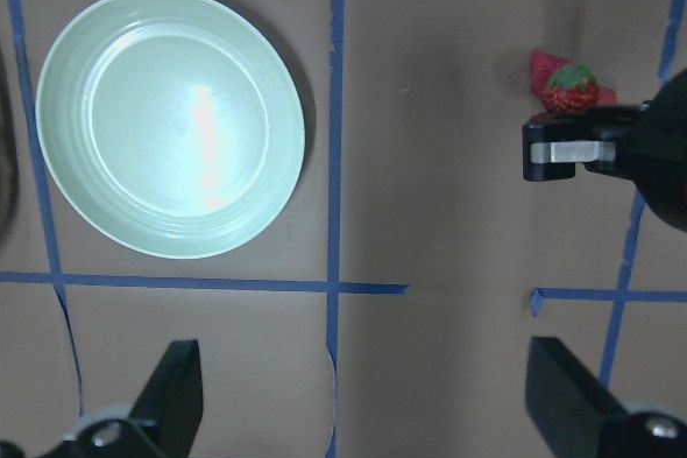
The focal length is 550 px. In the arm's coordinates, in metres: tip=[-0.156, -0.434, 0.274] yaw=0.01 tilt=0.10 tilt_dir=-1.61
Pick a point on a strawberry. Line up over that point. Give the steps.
Strawberry: pixel (572, 90)
Going straight down, the gripper lands at: (347, 162)
Error right in the image ≈ 0.152 m
Error up in the image ≈ 0.056 m
Image right, in the arm's axes = (cos(yaw), sin(yaw)) = (cos(0.01), sin(0.01)) = (1.000, 0.010)
Image up, in the arm's axes = (-sin(yaw), cos(yaw)) = (-0.010, 1.000)
Move = error right × image right + error up × image up = 0.152 × (1.000, 0.010) + 0.056 × (-0.010, 1.000) = (0.151, 0.058) m
New position = tip + move = (-0.156, -0.434) + (0.151, 0.058) = (-0.005, -0.376) m
Length of the move = √(0.151² + 0.058²) = 0.162 m
Lined up before the move (within 0.02 m)? 0.162 ≥ 0.02, so no
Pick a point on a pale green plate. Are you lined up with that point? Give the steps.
Pale green plate: pixel (170, 122)
Going straight down, the gripper lands at: (347, 162)
Error right in the image ≈ -0.136 m
Error up in the image ≈ 0.033 m
Image right, in the arm's axes = (cos(yaw), sin(yaw)) = (cos(0.01), sin(0.01)) = (1.000, 0.010)
Image up, in the arm's axes = (-sin(yaw), cos(yaw)) = (-0.010, 1.000)
Move = error right × image right + error up × image up = -0.136 × (1.000, 0.010) + 0.033 × (-0.010, 1.000) = (-0.136, 0.032) m
New position = tip + move = (-0.156, -0.434) + (-0.136, 0.032) = (-0.292, -0.402) m
Length of the move = √((-0.136)² + 0.032²) = 0.140 m
Lined up (within 0.02 m)? 0.140 ≥ 0.02, so no
